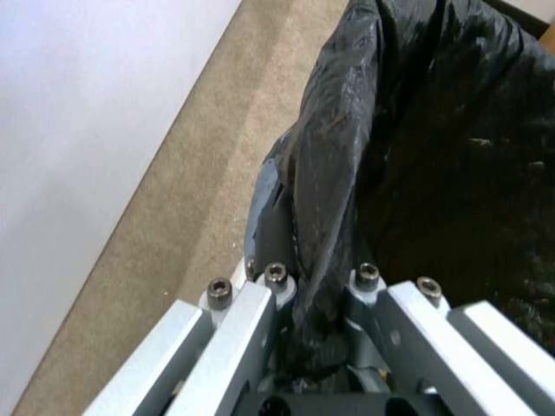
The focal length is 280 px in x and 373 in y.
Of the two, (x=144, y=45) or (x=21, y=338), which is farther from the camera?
(x=144, y=45)

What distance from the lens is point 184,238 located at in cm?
52.3

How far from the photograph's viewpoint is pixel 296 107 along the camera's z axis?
723 millimetres

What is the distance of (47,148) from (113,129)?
0.115 meters

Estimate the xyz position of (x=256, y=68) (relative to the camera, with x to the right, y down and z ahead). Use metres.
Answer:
(-0.054, -0.274, 0.747)

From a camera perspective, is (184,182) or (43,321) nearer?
(43,321)

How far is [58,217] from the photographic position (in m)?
0.366

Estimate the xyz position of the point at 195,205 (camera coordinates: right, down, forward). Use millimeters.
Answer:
(-159, -2, 552)

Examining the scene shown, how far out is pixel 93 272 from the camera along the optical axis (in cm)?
46.9

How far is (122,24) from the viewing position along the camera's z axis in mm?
372

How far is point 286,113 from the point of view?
70.4 centimetres

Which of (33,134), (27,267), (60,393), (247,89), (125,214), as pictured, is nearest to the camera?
(33,134)

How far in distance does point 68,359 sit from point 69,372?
1.4cm

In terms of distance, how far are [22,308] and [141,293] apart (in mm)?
153

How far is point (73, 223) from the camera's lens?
15.69 inches

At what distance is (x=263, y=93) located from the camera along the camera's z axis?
28.13 inches

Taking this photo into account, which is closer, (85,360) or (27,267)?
(27,267)

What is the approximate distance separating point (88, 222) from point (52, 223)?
0.067 metres

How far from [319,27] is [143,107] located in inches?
24.33

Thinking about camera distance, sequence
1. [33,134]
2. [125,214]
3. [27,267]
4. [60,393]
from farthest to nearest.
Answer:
[125,214], [60,393], [27,267], [33,134]

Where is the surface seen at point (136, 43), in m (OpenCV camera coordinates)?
(-0.206, -0.180, 0.413)

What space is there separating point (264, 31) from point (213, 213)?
48.1cm

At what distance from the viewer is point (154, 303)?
1.545ft
